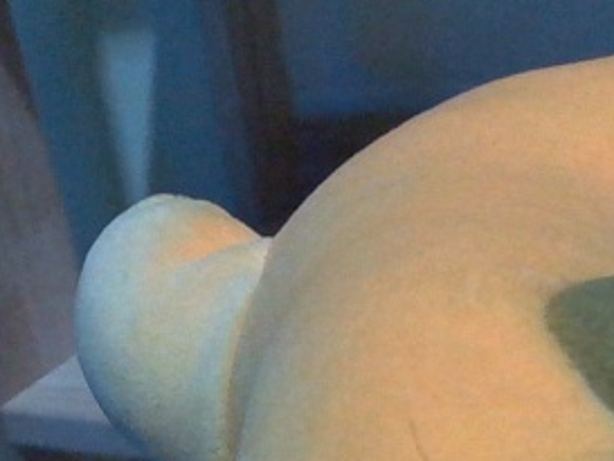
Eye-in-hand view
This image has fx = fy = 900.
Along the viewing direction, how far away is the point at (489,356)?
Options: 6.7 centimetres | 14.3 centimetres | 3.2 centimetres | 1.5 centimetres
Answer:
6.7 centimetres
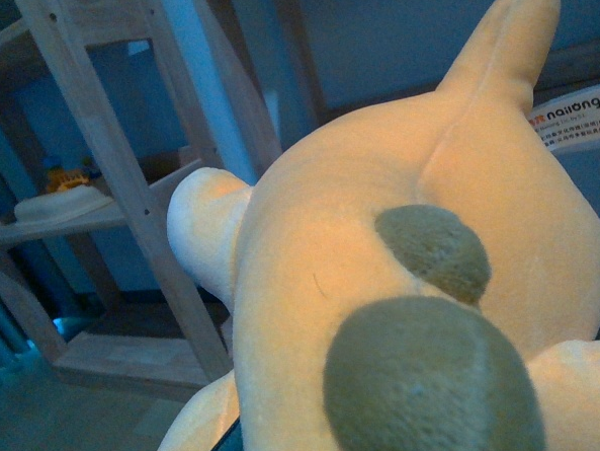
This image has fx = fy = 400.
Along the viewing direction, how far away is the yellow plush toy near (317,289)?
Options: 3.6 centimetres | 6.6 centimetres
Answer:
6.6 centimetres
